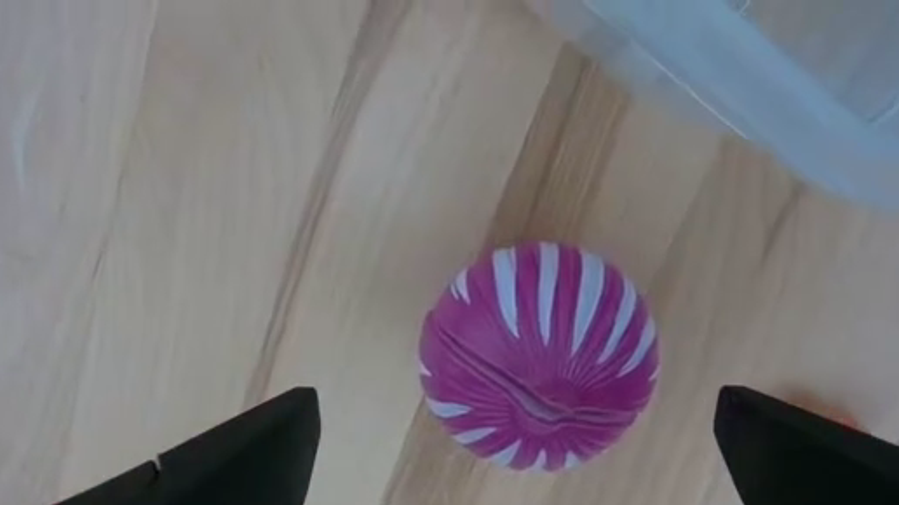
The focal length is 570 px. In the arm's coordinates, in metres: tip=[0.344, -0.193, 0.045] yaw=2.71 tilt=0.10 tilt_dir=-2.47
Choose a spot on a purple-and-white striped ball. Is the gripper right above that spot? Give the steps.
Purple-and-white striped ball: pixel (539, 336)
Where the gripper would land: (514, 386)
Offset right in the image ~ 0.006 m
Offset up in the image ~ 0.011 m
Image right, in the arm's axes = (cos(yaw), sin(yaw)) = (cos(2.71), sin(2.71)) = (-0.908, 0.418)
Image up, in the arm's axes = (-sin(yaw), cos(yaw)) = (-0.418, -0.908)
Move = offset right * image right + offset up * image up = 0.006 * (-0.908, 0.418) + 0.011 * (-0.418, -0.908) = (-0.010, -0.007) m
Target = tip + move = (0.344, -0.193) + (-0.010, -0.007) = (0.334, -0.200) m
Distance to move = sqrt((-0.010)**2 + (-0.007)**2) = 0.012 m
Lined up (within 0.02 m)? 0.012 < 0.02, so yes
